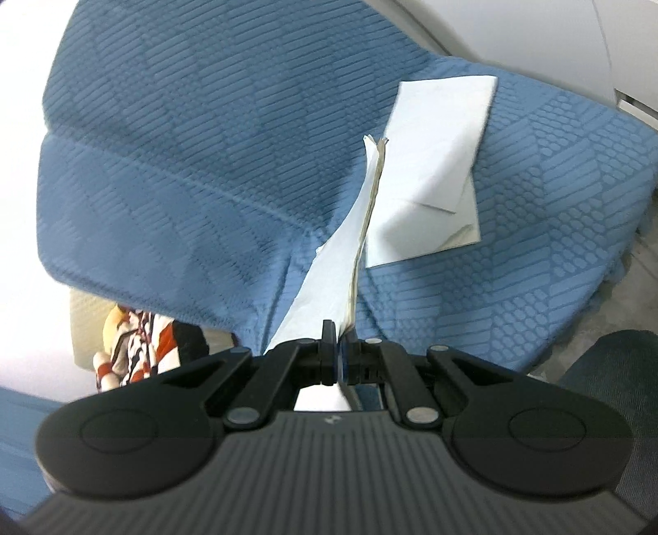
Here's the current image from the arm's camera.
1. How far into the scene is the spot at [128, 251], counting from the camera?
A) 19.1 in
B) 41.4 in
A
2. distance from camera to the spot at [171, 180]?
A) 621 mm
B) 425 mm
B
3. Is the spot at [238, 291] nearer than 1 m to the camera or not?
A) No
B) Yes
B
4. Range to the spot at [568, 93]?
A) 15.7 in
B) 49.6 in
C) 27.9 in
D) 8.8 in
D
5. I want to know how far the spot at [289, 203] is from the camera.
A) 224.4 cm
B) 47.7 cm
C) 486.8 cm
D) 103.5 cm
B
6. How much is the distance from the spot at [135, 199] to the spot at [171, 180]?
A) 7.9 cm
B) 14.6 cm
A
